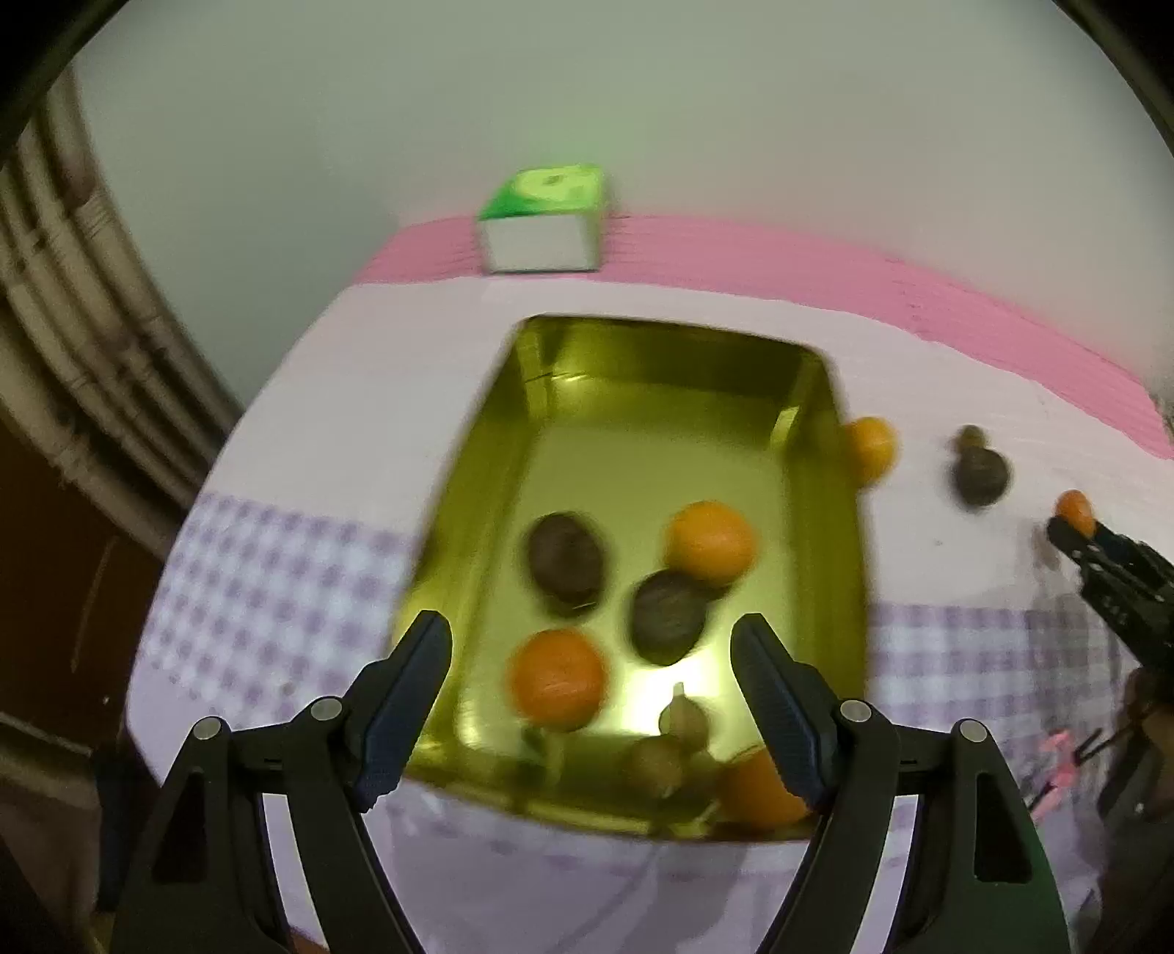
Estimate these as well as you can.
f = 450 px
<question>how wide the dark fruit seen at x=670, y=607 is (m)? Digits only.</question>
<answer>0.03</answer>
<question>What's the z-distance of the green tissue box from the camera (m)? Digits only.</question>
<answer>0.31</answer>
